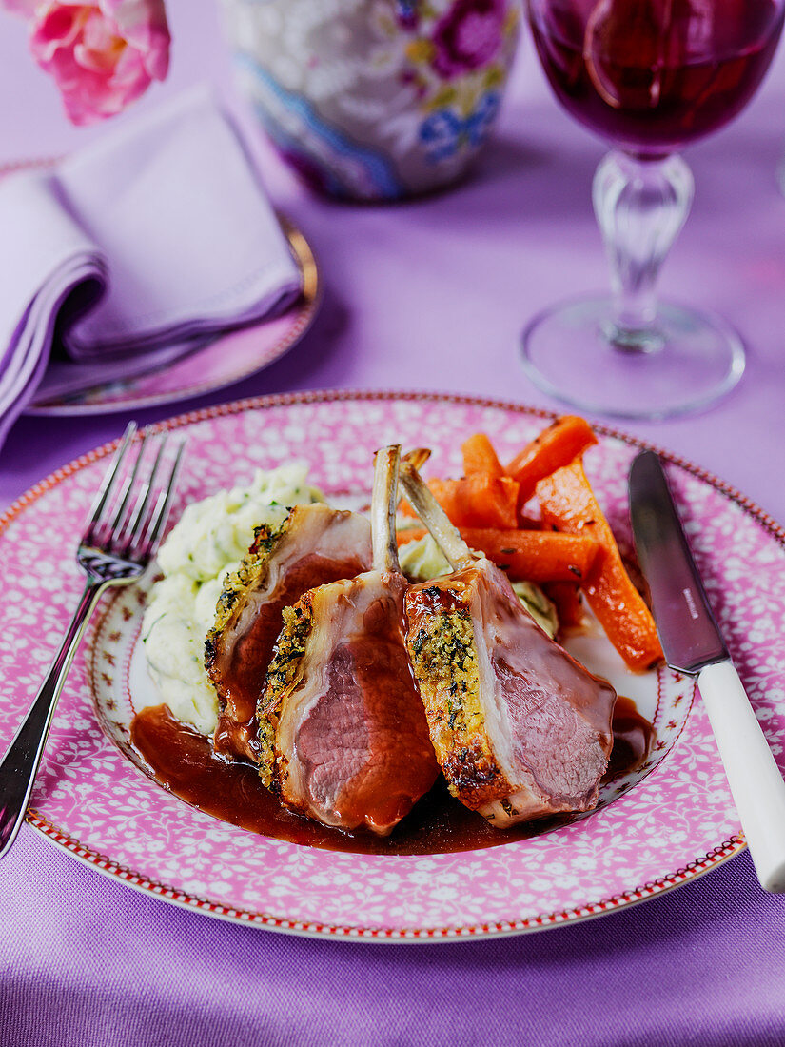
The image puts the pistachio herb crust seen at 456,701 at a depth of 42.2 centimeters.
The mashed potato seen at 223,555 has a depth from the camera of 48.9 centimeters.
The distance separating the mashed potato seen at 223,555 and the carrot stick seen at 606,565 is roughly 11.7 centimeters.
